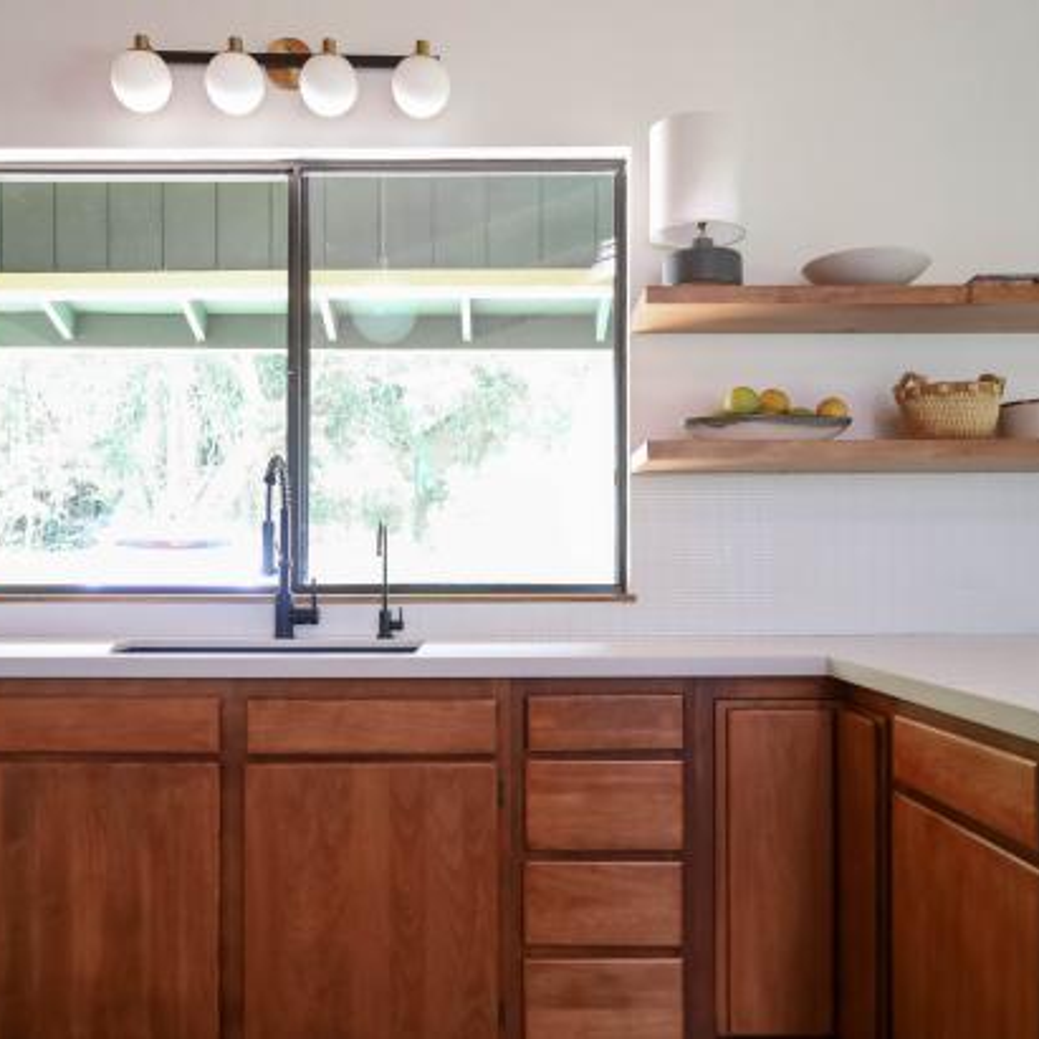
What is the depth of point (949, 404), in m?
2.523
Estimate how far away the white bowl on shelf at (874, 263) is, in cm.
252.1
